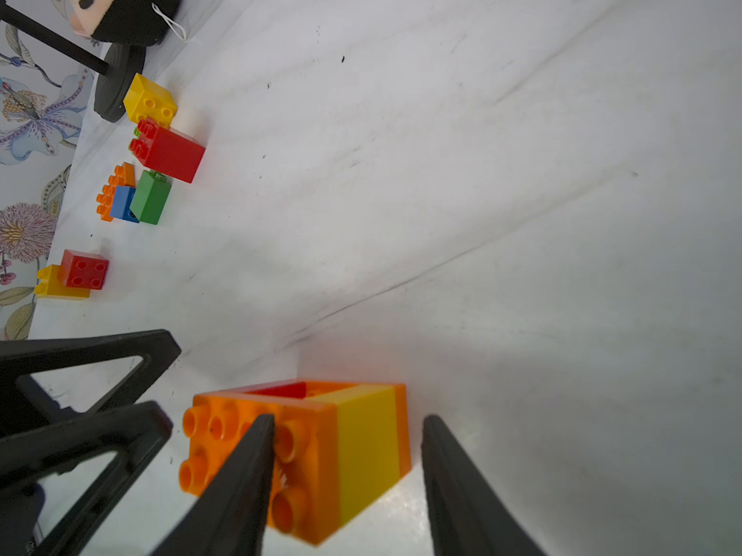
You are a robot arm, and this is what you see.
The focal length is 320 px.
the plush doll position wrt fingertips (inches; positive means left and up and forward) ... [+9.3, +5.7, +12.6]
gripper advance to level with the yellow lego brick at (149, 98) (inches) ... 10.2
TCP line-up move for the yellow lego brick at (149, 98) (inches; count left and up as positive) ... [+7.3, +3.0]
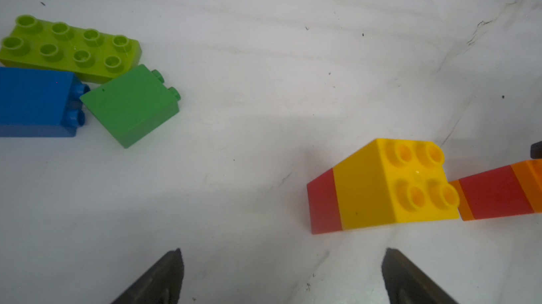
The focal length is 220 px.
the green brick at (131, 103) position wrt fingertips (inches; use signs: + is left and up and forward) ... [+3.5, +1.8, +2.4]
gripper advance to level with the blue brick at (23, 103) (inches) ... 1.8
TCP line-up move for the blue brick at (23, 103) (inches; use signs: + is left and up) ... [+5.2, +2.0]
